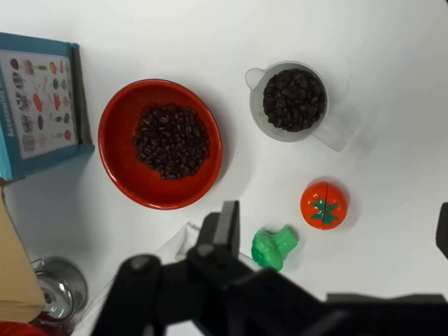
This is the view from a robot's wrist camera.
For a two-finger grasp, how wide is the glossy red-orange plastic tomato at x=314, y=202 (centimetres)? 5.8
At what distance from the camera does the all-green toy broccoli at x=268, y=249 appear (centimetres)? 46.0
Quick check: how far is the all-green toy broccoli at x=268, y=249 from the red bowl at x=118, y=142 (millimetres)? 244
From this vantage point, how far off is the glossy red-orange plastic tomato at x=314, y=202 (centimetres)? 43.9
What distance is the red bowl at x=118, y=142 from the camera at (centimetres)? 48.3
